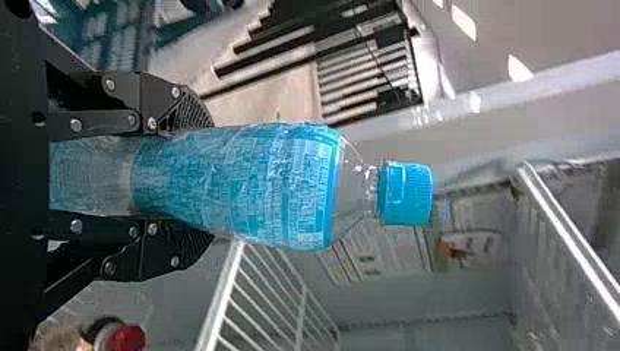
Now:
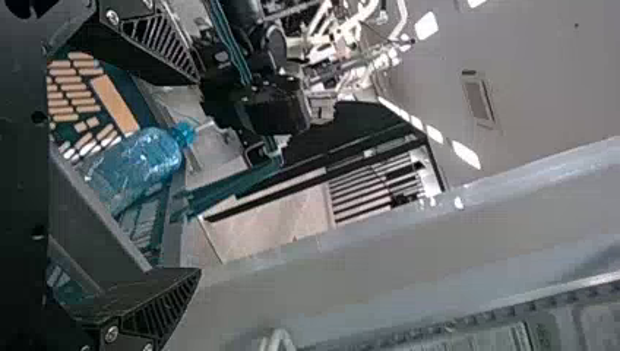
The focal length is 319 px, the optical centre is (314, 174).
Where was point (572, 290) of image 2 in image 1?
[450, 191]
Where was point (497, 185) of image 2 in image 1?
[411, 116]
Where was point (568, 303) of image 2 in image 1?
[446, 196]
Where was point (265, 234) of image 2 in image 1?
[250, 112]
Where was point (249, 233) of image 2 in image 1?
[234, 112]
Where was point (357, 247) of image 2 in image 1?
hidden
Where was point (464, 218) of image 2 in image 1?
[381, 142]
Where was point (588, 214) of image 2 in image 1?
[466, 142]
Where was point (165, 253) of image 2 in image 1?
hidden
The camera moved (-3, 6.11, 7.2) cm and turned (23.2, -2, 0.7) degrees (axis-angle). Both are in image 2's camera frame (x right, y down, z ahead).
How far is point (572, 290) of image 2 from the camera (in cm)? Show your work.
Same point in image 1: (450, 191)
Lens distortion: small
Without the rotation = (450, 191) rotated by (-23.2, 2, -0.7) degrees = (481, 331)
Disparity in x = 481 − 572 = -91 px
Pixels from centre = 481 − 314 = 167 px
Depth = (focal length × move right − pixels from centre × move ahead) ÷ disparity = (319 × (-3) − 167 × 7.2) ÷ (-91) = (-957 − 1202.4) ÷ (-91) = -2159.4 ÷ (-91) = 23.7 cm
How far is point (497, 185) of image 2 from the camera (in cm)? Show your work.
Same point in image 1: (411, 116)
Lens distortion: small
Without the rotation = (411, 116) rotated by (-23.2, 2, -0.7) degrees = (424, 246)
Disparity in x = 424 − 497 = -73 px
Pixels from centre = 424 − 314 = 110 px
Depth = (focal length × move right − pixels from centre × move ahead) ÷ disparity = (319 × (-3) − 110 × 7.2) ÷ (-73) = (-957 − 792) ÷ (-73) = -1749 ÷ (-73) = 24.0 cm
